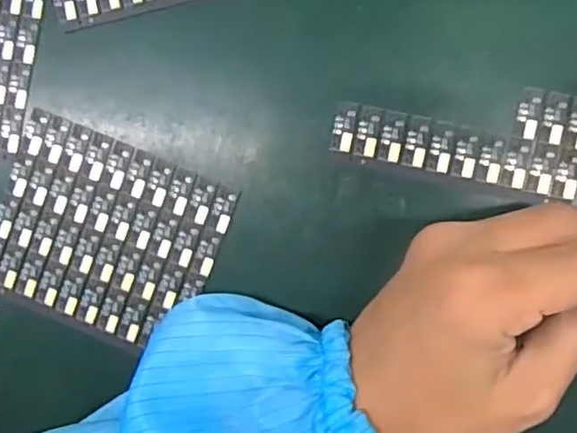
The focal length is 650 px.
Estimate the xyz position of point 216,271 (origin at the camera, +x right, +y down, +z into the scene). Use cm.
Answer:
(-3.2, 2.4, 28.5)

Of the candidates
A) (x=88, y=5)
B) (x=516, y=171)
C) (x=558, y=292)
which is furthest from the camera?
(x=88, y=5)

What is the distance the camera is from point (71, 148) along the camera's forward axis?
0.960 ft

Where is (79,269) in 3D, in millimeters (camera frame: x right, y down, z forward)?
(-93, 24, 293)

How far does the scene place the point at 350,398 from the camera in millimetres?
223

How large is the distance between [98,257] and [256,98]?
0.327 feet

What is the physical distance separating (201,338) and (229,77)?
0.111m

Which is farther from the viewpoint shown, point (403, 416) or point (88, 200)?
point (88, 200)

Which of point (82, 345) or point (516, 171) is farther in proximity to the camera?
point (82, 345)

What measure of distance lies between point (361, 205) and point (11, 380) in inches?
7.13

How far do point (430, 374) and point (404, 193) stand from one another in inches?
3.38

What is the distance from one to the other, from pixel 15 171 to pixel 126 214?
0.179 feet

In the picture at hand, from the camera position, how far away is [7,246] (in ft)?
0.979

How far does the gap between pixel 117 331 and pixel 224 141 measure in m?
0.097

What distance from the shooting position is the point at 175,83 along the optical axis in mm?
285

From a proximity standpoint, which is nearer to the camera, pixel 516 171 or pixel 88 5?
pixel 516 171

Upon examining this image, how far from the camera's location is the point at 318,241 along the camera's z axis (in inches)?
10.88

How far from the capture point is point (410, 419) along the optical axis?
21.5cm

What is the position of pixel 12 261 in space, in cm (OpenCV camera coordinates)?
(-12.5, 2.0, 29.9)

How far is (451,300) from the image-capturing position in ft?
0.643

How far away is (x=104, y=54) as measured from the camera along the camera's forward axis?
29.0 centimetres

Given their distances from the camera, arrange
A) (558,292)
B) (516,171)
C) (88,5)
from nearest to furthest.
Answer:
1. (558,292)
2. (516,171)
3. (88,5)

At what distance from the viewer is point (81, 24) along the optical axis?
0.289m
